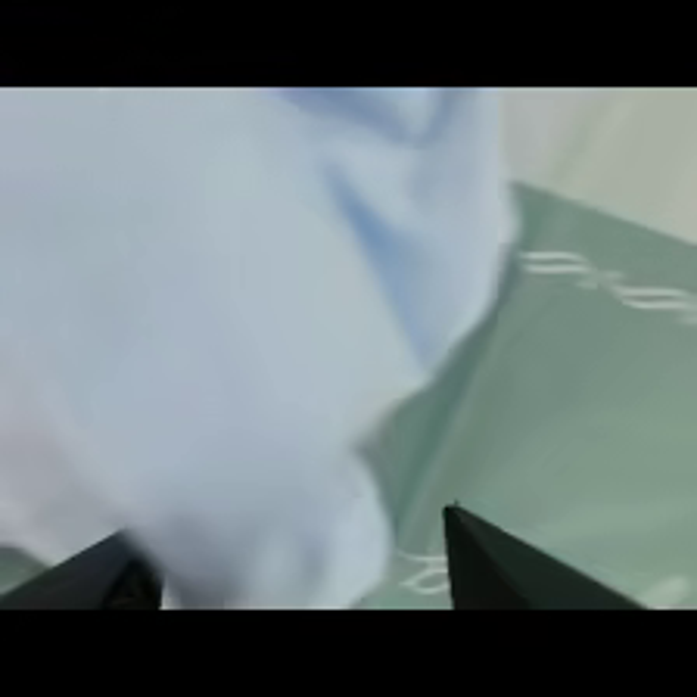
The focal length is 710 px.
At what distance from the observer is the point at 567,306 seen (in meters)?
0.246

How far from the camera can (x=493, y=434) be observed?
0.264 m

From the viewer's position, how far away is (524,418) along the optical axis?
0.261 meters

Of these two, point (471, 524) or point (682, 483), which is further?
point (682, 483)

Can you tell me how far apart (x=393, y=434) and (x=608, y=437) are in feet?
0.252

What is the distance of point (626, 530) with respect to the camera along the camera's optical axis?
0.267 meters

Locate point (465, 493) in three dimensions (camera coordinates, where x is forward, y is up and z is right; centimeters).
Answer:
(27.3, -4.1, 6.2)

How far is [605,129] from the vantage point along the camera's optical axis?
0.225 m

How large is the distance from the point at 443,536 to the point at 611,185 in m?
0.141

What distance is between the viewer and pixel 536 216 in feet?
0.780

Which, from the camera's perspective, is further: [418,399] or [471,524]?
[418,399]

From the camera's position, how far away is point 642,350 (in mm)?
246

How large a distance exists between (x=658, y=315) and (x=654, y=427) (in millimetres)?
41

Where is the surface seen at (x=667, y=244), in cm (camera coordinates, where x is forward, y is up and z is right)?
(23.4, 4.7, 11.9)

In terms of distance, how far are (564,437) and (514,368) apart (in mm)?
32

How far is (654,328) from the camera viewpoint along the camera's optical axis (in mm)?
243

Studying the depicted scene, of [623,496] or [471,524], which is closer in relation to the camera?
[471,524]

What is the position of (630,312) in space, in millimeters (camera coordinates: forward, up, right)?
(243, 25, 111)

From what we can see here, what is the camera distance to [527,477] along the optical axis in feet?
0.877

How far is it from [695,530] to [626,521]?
0.90 inches

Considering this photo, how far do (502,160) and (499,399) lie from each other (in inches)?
3.29
